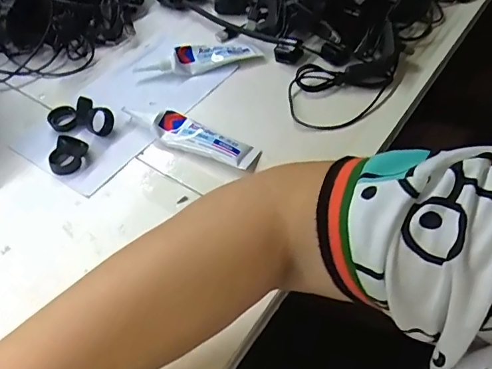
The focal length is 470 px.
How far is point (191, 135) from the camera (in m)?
0.46
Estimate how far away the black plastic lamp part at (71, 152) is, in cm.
45.3
